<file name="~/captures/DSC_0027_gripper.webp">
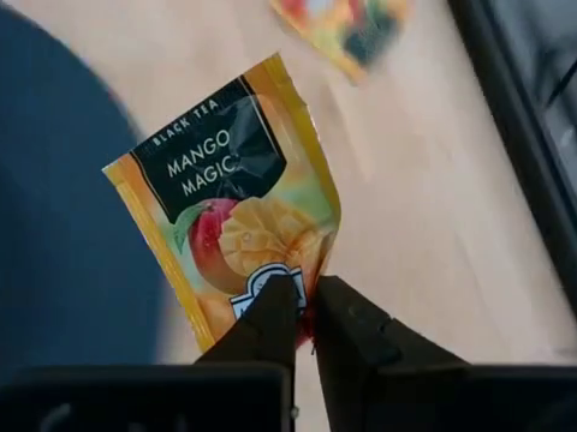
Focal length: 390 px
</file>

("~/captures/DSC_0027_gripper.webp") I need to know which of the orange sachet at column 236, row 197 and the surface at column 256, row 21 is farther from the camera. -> surface at column 256, row 21
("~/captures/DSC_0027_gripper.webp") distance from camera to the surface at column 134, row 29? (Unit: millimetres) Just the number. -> 242
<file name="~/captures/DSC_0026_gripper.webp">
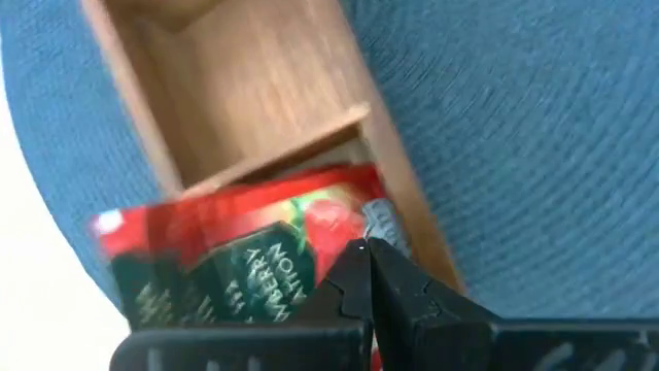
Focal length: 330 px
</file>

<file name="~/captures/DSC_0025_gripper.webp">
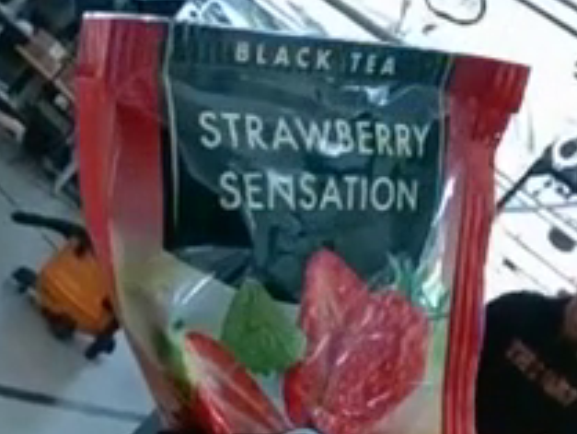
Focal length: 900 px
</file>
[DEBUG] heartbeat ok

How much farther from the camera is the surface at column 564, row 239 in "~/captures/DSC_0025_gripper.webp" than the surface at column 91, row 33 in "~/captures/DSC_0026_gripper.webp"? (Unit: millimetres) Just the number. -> 3183
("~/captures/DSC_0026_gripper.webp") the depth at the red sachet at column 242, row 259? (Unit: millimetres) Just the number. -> 94
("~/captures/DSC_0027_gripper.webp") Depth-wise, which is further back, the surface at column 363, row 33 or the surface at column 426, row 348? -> surface at column 363, row 33
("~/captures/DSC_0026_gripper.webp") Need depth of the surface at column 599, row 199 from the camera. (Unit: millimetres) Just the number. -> 120
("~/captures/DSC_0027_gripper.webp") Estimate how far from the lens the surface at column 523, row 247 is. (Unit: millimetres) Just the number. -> 279
